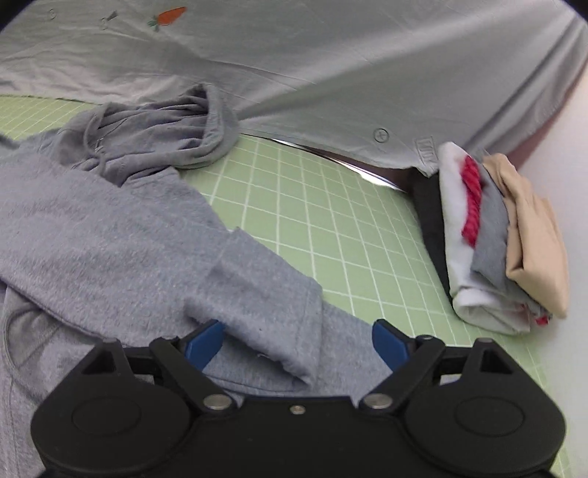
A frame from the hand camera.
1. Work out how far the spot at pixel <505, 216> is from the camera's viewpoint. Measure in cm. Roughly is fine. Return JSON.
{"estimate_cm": 29}
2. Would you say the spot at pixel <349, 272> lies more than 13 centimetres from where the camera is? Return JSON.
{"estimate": true}
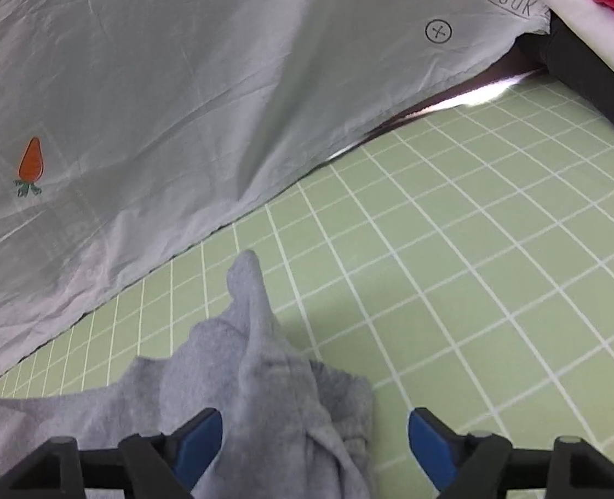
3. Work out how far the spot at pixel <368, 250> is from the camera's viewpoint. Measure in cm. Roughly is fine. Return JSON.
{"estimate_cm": 31}
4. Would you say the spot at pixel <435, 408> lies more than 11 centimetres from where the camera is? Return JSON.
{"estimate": true}
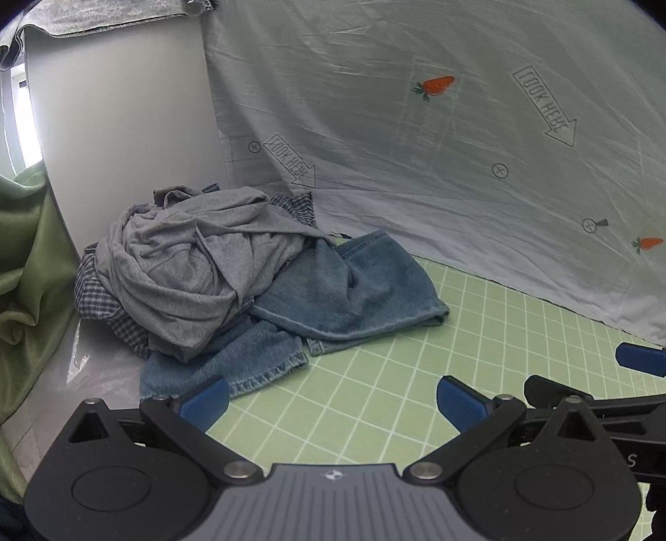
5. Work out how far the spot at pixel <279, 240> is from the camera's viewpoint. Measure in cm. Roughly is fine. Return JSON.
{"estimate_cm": 43}
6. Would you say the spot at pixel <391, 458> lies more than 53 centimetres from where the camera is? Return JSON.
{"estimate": false}
